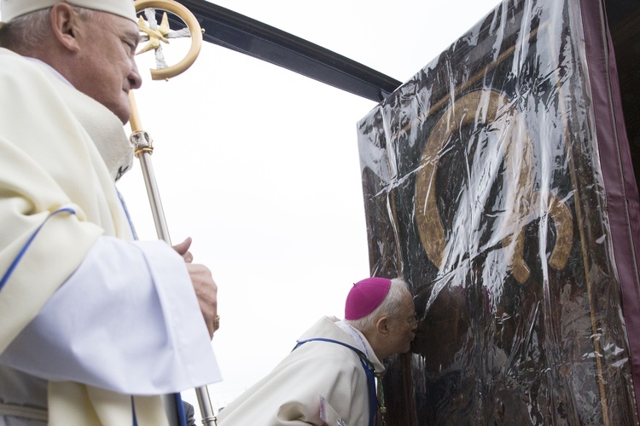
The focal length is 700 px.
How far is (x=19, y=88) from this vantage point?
3.73ft

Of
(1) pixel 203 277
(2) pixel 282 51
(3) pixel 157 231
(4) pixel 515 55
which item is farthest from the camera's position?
(2) pixel 282 51

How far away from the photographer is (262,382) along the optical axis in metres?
2.86

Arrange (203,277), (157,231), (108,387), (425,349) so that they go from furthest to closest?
(425,349) > (157,231) > (203,277) > (108,387)

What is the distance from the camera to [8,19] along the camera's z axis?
157cm

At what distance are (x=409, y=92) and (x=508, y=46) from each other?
24.8 inches

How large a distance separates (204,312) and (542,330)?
129cm

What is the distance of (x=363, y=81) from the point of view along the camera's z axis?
3658mm

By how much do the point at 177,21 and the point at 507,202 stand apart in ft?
5.60

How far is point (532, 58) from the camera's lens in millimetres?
2240

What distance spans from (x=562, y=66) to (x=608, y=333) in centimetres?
80

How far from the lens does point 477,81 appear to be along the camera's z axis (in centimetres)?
252

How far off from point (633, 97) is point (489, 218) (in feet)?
3.12

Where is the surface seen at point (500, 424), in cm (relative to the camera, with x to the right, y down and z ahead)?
(59, 69, 228)

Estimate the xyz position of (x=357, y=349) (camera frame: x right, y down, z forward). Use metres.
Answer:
(0.16, 0.58, 2.96)

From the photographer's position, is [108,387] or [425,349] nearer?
[108,387]

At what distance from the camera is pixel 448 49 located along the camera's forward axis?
2.70m

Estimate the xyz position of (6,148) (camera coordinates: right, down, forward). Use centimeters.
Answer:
(-45, -9, 101)

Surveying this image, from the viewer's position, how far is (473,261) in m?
2.46

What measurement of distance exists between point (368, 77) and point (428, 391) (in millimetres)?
1700

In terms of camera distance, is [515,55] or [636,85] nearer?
[515,55]

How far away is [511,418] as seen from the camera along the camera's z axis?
2.23 m
